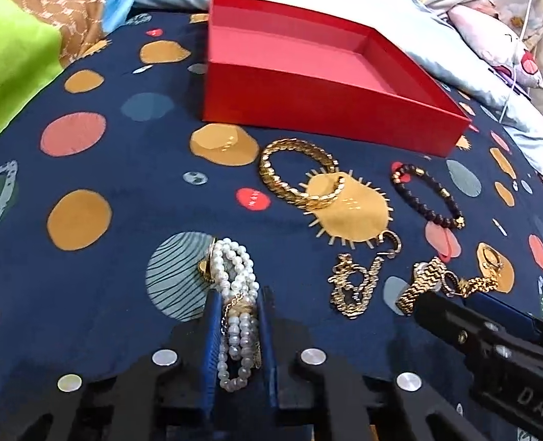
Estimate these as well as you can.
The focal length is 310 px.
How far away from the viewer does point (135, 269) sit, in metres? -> 0.138 metres
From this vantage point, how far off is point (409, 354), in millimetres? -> 148 millimetres
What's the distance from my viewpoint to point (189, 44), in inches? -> 11.9 inches
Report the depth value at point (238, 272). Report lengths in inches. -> 5.6 inches
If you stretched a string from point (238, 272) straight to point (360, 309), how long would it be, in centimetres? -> 6.9 centimetres
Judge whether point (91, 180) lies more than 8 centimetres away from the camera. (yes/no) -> Yes
